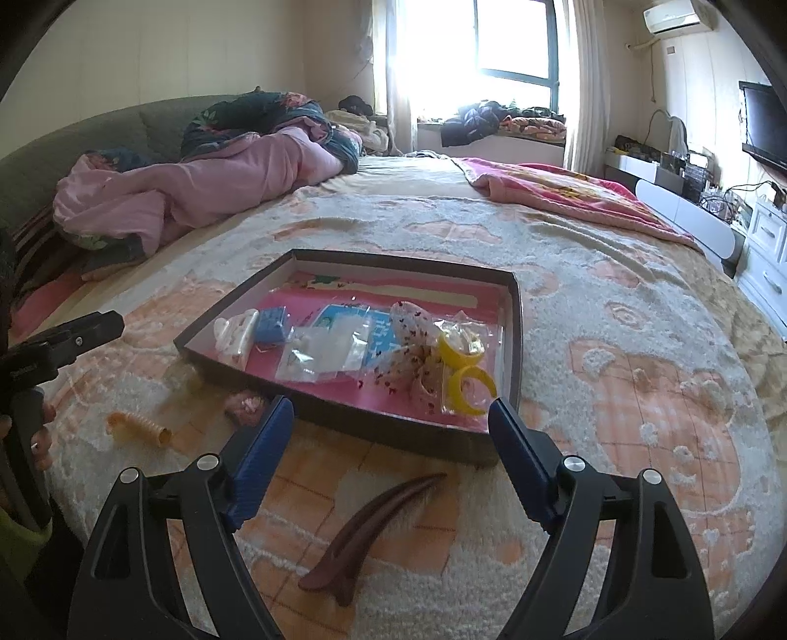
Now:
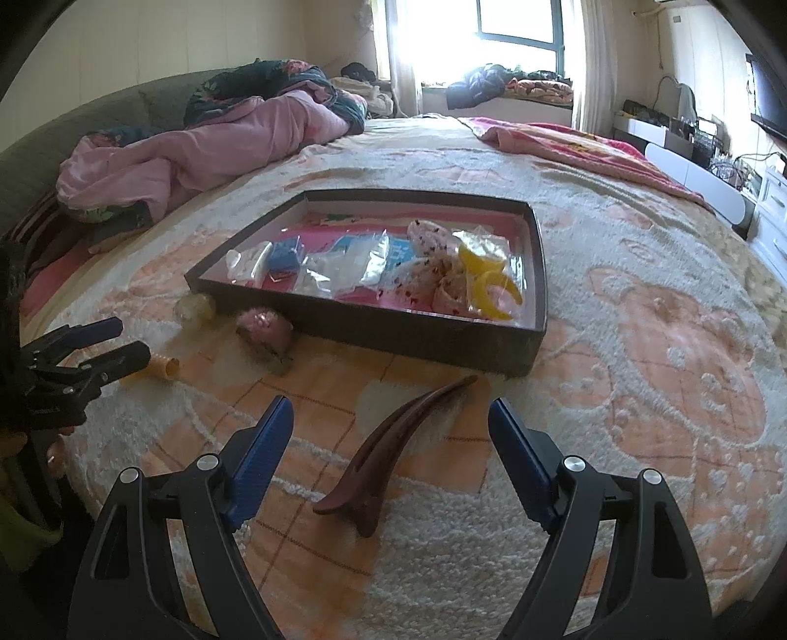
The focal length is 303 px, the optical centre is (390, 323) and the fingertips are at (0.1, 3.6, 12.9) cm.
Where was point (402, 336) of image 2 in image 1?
[379, 432]
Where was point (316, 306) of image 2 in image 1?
[299, 397]
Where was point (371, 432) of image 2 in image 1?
[349, 518]
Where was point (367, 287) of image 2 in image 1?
[349, 375]
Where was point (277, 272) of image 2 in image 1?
[263, 344]
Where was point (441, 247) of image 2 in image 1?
[422, 333]
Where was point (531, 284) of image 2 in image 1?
[508, 369]
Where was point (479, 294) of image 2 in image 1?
[454, 391]
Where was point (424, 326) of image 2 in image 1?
[398, 427]
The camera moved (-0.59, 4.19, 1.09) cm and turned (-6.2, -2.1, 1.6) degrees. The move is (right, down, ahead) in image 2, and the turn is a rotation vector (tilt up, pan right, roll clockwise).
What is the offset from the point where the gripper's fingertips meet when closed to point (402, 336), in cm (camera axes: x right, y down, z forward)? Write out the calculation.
In image 1: (379, 432)
Lens distortion: too large to triangulate
Depth ≈ 18.5 cm
Right of the camera = (x − centre x) × depth ÷ focal length = (402 − 390) × 18.5 ÷ 303 = 0.7 cm
Down from the camera = (y − centre y) × depth ÷ focal length = (336 − 323) × 18.5 ÷ 303 = 0.8 cm
From the fingertips = (right, down, depth) − fingertips = (0.7, 0.8, 18.5) − (0.1, 3.6, 12.9) = (0.6, -2.8, 5.6) cm
Between the fingers? no
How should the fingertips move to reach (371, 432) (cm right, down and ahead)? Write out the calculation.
In image 1: (349, 518)
Lens distortion: too large to triangulate
Depth ≈ 15.4 cm
Right of the camera ≈ -1.0 cm
Down from the camera ≈ 5.8 cm
From the fingertips = (right, down, depth) − fingertips = (-1.0, 5.8, 15.4) − (0.1, 3.6, 12.9) = (-1.1, 2.2, 2.5) cm
Between the fingers? no
